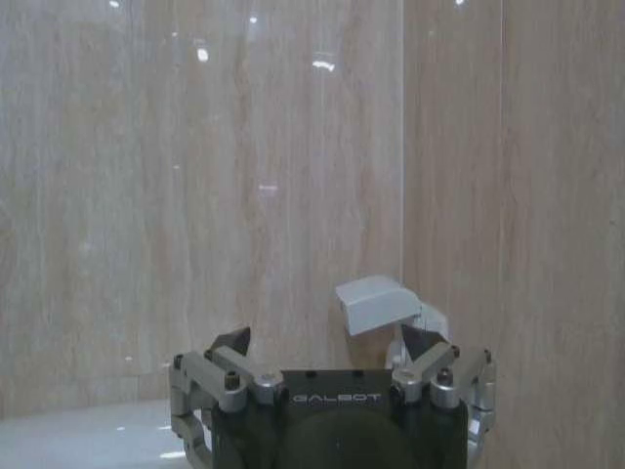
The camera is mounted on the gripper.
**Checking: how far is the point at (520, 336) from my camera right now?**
roughly 12.3 in

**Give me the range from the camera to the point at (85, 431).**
roughly 15.1 in

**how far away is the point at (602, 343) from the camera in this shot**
roughly 9.4 in

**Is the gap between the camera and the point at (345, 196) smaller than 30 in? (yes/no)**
yes

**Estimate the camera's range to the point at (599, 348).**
roughly 9.5 in

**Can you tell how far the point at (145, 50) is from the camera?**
roughly 20.1 in

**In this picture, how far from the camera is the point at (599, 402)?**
roughly 9.4 in

